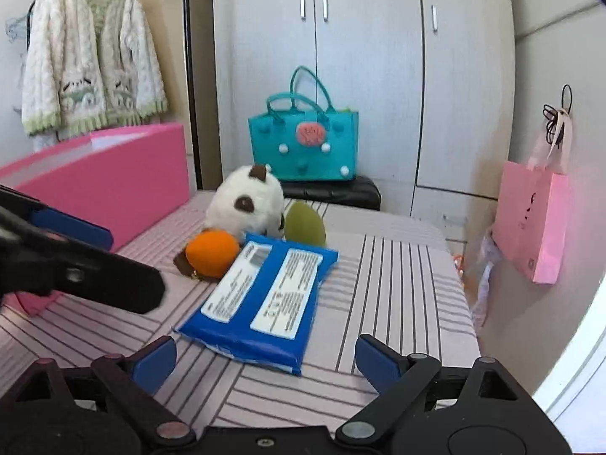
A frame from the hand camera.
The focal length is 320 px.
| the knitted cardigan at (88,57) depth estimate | 29 inches |
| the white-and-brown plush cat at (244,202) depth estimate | 11 inches |
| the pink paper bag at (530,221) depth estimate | 22 inches |
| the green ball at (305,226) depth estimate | 11 inches |
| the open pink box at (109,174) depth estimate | 11 inches |
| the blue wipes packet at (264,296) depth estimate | 9 inches |
